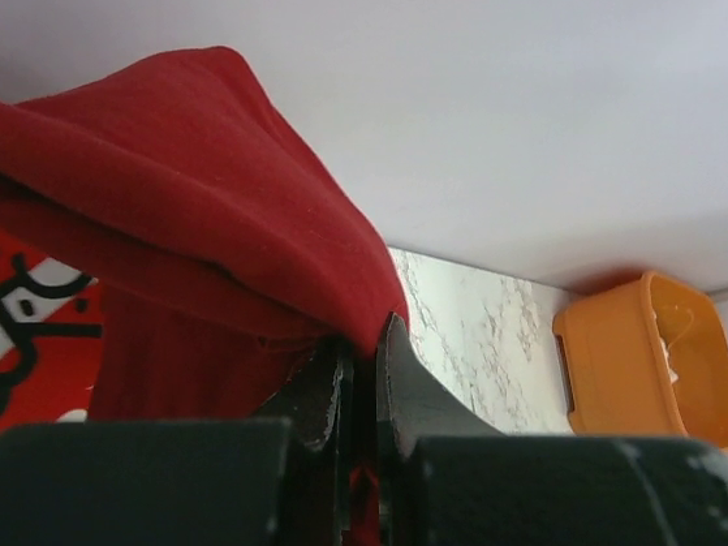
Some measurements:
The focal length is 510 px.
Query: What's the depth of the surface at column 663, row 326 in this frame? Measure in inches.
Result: 40.5in
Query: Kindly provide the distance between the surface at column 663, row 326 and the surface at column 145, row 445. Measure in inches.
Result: 46.5in
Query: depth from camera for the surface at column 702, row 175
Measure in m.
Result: 0.527m
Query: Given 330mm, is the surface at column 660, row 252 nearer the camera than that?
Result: no
